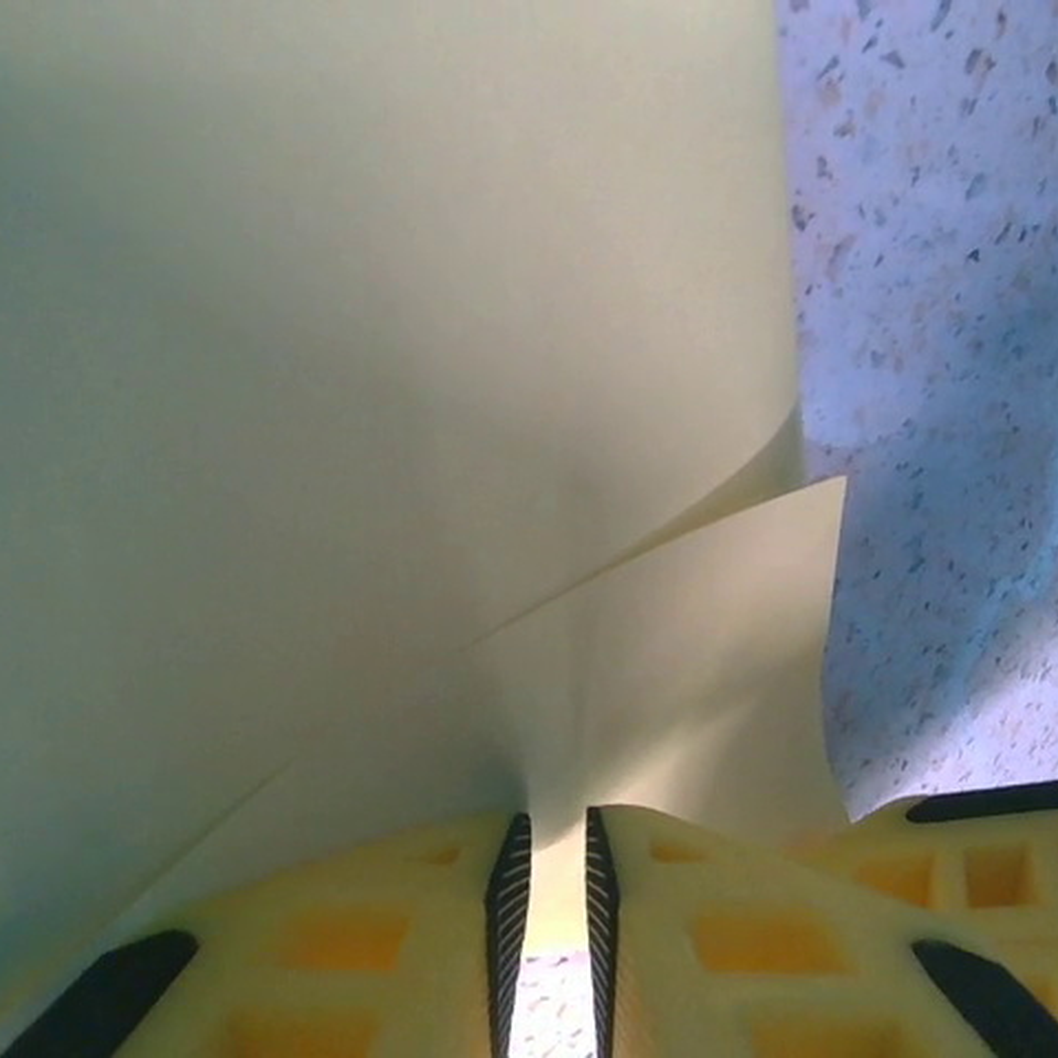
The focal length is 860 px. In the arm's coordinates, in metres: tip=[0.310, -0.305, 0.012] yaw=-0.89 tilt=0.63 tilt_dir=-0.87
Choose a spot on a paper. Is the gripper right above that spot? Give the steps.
Paper: pixel (276, 397)
Spot straight below the gripper: (542, 833)
Error right in the image: about -0.022 m
Error up in the image: about 0.054 m
Image right, in the arm's axes = (cos(yaw), sin(yaw)) = (cos(-0.89), sin(-0.89)) = (0.629, -0.777)
Image up, in the arm's axes = (-sin(yaw), cos(yaw)) = (0.777, 0.629)
Move = error right * image right + error up * image up = -0.022 * (0.629, -0.777) + 0.054 * (0.777, 0.629) = (0.028, 0.051) m
Target = tip + move = (0.310, -0.305) + (0.028, 0.051) = (0.338, -0.254) m
Length of the move = sqrt(0.028^2 + 0.051^2) = 0.058 m
Lined up (within 0.02 m)? 0.058 >= 0.02, so no
